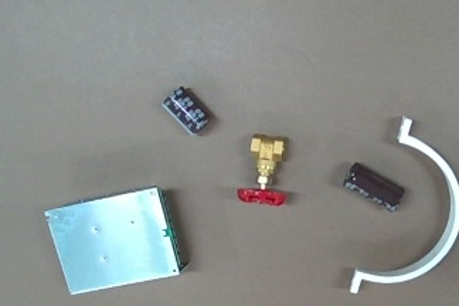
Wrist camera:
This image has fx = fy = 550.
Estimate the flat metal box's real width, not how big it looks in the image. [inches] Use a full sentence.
The real width of the flat metal box is roughly 5 inches.
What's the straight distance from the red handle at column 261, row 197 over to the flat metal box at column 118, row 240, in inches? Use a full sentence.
The direct distance between the red handle and the flat metal box works out to 6 inches.
